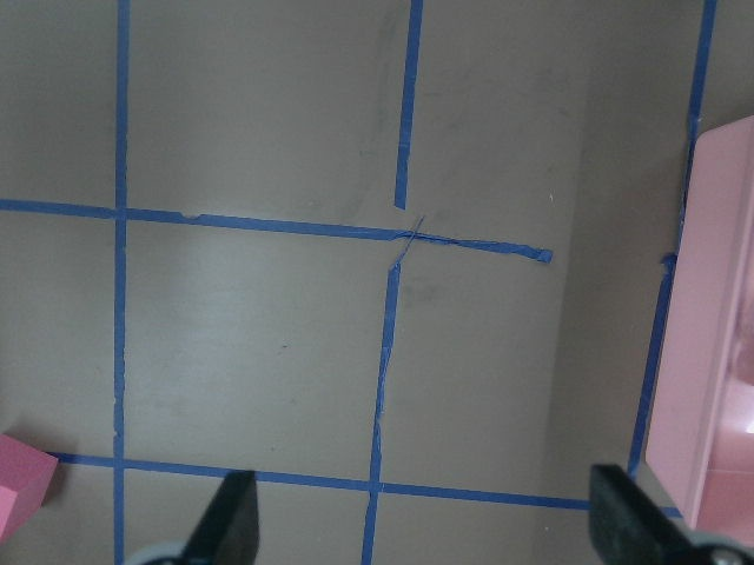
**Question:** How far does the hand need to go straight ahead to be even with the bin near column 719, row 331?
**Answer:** I'd say 23.0cm.

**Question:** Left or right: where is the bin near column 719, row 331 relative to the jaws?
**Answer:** Right.

